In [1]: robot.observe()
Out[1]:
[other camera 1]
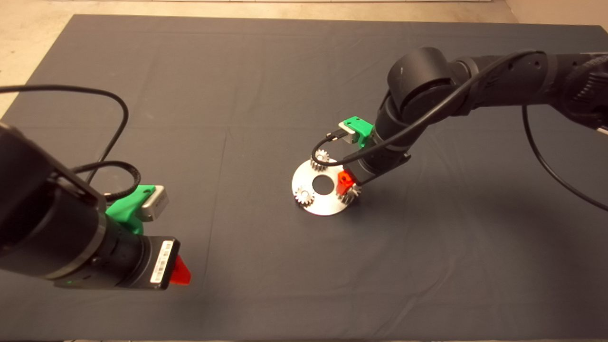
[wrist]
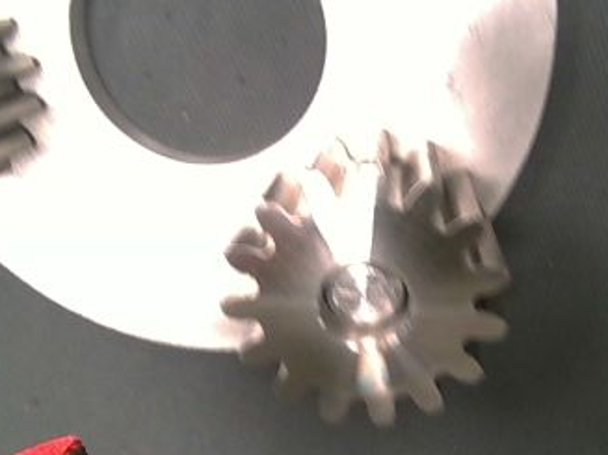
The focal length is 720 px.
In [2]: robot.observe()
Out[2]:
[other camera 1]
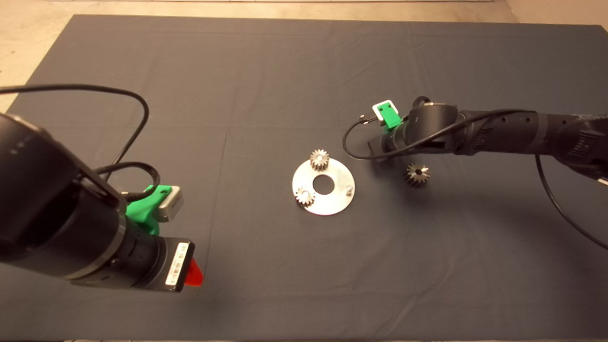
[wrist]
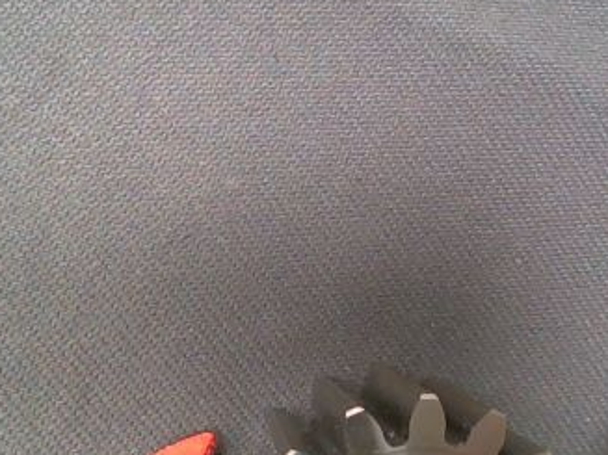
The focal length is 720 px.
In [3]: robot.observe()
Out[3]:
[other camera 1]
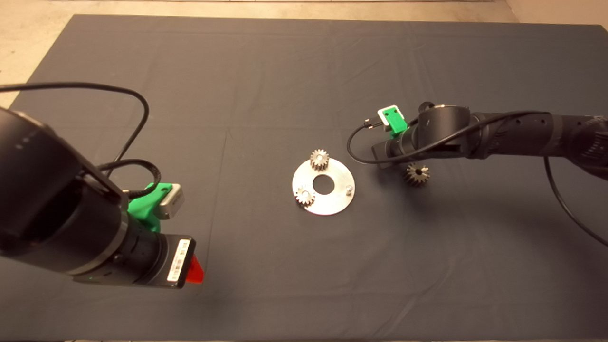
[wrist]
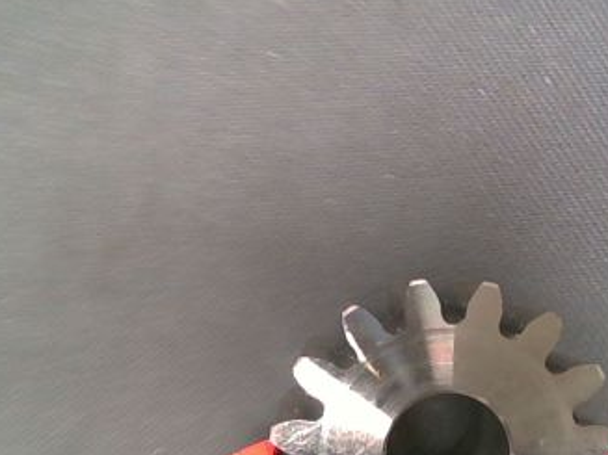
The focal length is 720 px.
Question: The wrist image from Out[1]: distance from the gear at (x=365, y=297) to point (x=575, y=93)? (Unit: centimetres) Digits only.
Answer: 6.4

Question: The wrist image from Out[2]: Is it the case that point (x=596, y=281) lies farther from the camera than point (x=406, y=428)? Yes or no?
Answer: Yes

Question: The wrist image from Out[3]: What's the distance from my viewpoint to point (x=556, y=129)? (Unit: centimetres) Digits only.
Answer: 11.5

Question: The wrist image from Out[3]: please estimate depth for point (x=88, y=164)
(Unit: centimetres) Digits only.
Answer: 11.2

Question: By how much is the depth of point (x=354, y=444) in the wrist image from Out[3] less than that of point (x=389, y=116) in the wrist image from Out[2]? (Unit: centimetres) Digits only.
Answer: 2.6

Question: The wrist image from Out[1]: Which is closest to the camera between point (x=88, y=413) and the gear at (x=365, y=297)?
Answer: gear at (x=365, y=297)

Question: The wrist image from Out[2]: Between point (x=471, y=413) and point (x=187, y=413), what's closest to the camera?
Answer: point (x=471, y=413)

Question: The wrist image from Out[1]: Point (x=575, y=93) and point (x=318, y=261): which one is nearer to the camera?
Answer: point (x=318, y=261)

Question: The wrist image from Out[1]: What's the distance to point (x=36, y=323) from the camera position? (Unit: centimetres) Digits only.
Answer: 18.2

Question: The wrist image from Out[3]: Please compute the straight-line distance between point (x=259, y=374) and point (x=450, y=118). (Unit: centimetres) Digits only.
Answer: 5.1

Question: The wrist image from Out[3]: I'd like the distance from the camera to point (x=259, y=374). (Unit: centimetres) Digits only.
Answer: 11.3

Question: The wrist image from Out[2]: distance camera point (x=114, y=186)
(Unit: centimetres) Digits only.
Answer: 10.3

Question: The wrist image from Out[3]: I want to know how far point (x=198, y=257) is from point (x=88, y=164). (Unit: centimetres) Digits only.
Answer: 2.1

